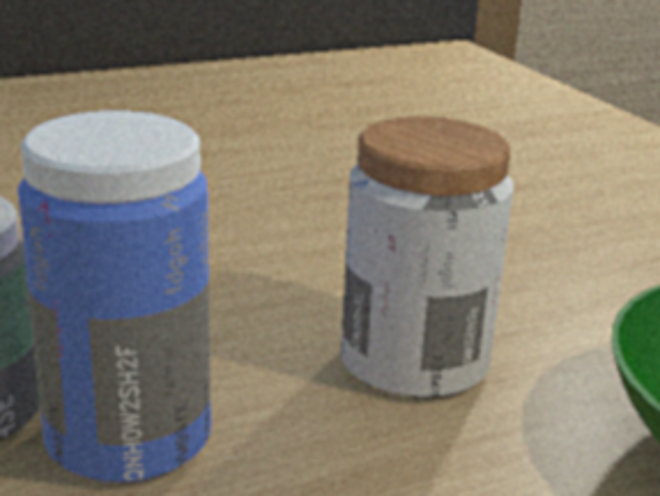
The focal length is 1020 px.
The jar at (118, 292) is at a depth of 39 cm.
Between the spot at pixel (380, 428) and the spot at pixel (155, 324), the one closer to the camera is the spot at pixel (155, 324).
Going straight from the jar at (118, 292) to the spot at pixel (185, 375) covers 5 cm.
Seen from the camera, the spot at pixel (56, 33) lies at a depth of 97 cm.
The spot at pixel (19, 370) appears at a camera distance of 45 cm.
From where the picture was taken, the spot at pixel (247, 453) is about 46 cm away.
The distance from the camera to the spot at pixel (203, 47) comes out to 104 cm.
